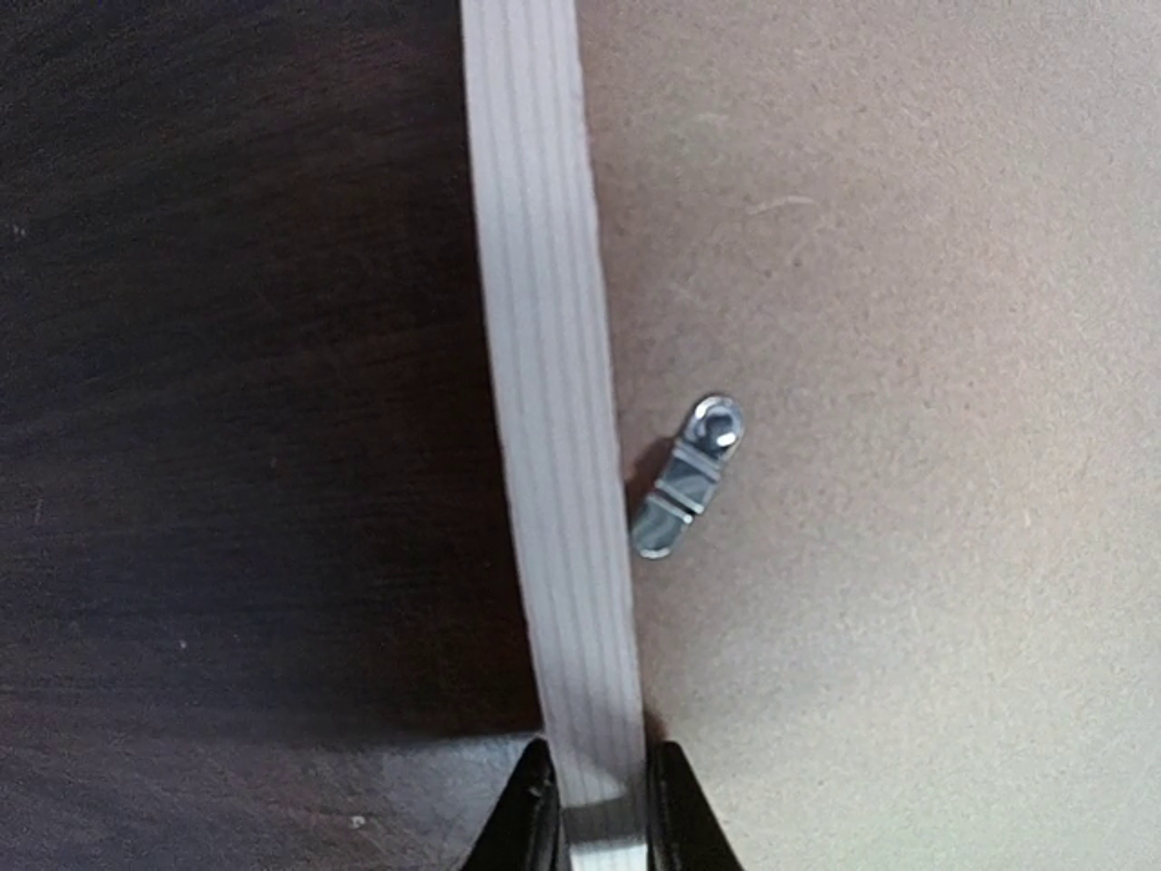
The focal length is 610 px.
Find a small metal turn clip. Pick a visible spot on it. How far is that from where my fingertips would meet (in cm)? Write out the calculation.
Where the fingertips would meet: at (602, 770), depth: about 9.3 cm
Small metal turn clip: at (686, 479), depth: about 8.8 cm
Ahead = object depth - fingertip depth = 8.8 - 9.3 = -0.5 cm
Right of the fingertips: about 1.2 cm
Down from the fingertips: about -4.9 cm
Straight-line distance = sqrt(ahead^2 + right^2 + down^2) = sqrt((-0.5)^2 + 1.2^2 + (-4.9)^2) = 5.1 cm
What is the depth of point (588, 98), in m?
0.076
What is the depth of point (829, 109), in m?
0.078
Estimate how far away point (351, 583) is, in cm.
9.2
